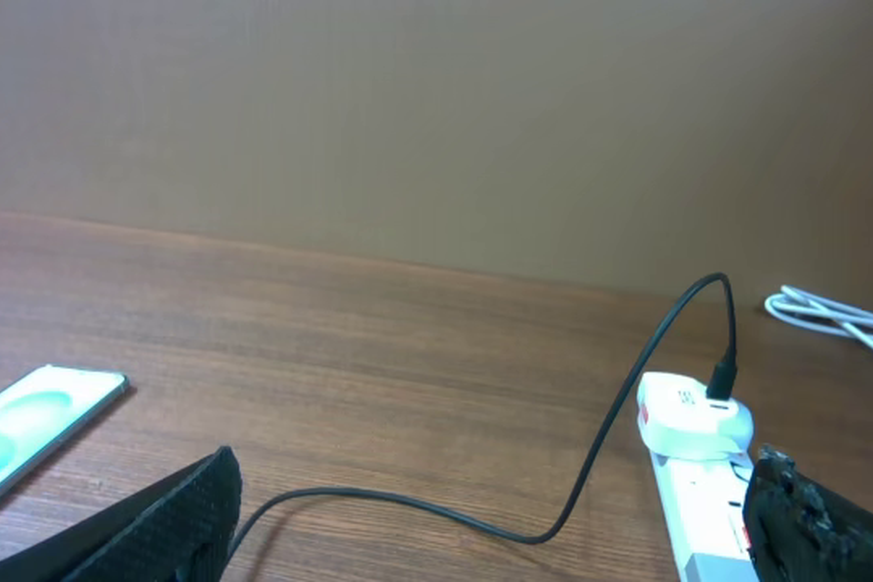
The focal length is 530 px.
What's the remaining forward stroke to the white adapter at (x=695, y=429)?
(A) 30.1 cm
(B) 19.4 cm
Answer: B
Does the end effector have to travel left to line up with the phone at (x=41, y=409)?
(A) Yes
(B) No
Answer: A
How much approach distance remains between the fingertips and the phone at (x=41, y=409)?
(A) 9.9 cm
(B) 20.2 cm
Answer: B
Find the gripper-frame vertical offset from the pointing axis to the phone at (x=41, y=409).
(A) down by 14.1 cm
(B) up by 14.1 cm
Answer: A
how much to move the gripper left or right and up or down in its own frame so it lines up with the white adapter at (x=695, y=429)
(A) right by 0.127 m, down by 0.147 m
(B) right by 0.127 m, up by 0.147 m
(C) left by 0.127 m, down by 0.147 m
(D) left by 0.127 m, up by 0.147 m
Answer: A
